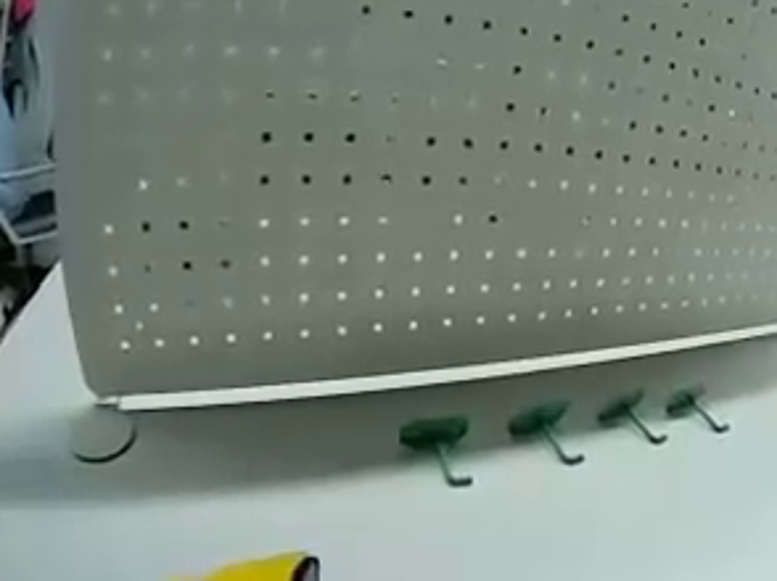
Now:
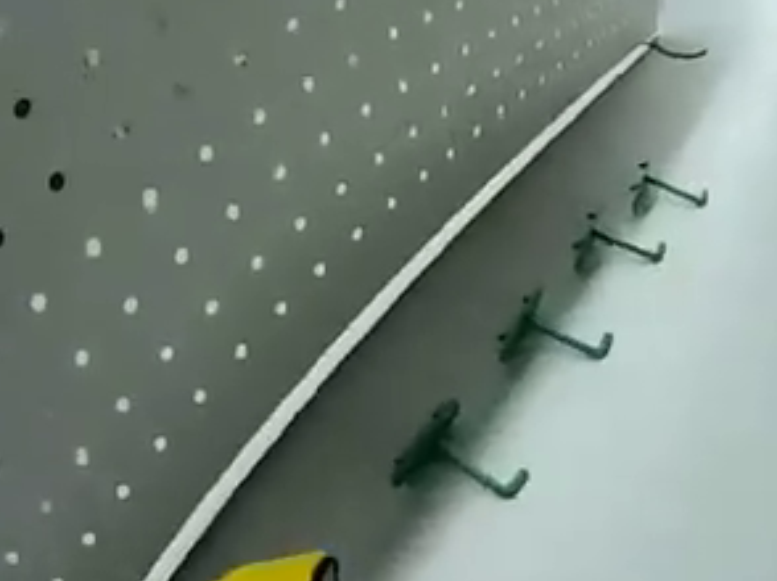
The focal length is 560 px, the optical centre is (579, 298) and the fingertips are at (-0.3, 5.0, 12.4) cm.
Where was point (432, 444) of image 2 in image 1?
[434, 437]
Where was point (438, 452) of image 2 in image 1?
[434, 443]
